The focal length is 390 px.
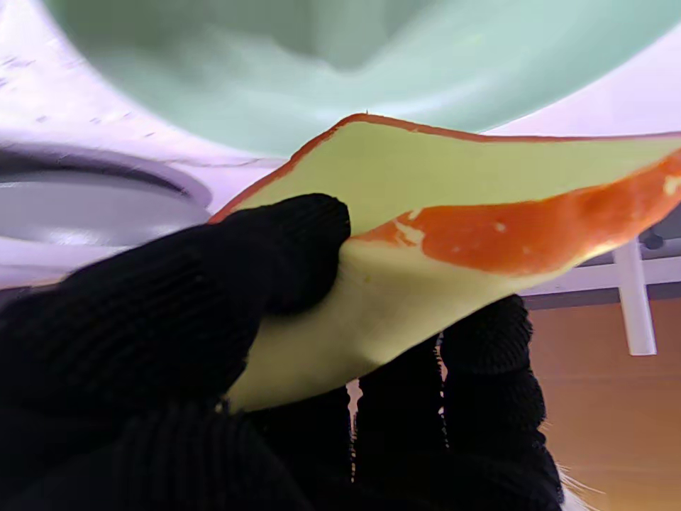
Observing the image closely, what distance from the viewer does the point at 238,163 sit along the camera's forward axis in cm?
24.9

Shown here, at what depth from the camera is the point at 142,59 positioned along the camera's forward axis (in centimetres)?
12.3

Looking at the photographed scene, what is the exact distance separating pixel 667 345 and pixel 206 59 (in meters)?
0.517

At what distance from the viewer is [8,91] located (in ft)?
0.511

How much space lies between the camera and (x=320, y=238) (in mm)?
86

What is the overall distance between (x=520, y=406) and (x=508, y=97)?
0.410ft

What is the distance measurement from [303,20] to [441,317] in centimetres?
10.8

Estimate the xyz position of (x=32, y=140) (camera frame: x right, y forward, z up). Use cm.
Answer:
(-16.1, 19.5, 6.0)

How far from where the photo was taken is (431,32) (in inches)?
5.53

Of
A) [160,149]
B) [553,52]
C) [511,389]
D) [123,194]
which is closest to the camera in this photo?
[511,389]

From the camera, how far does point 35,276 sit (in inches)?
25.12

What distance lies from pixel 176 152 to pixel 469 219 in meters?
0.198

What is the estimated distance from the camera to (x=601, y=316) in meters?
0.441

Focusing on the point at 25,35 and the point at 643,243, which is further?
the point at 643,243

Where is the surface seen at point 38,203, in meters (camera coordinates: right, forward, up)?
(-0.216, 0.267, 0.037)

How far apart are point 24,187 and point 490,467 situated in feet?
0.951

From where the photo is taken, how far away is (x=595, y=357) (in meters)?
0.442

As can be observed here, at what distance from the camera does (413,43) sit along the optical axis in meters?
0.145

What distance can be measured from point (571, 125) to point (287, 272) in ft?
0.788

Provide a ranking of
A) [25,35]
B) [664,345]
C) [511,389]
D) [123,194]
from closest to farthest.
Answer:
1. [511,389]
2. [25,35]
3. [123,194]
4. [664,345]

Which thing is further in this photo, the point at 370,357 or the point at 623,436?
the point at 623,436

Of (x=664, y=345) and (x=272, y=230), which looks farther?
(x=664, y=345)

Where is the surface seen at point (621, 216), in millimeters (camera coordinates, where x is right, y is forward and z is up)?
(55, 79, 8)
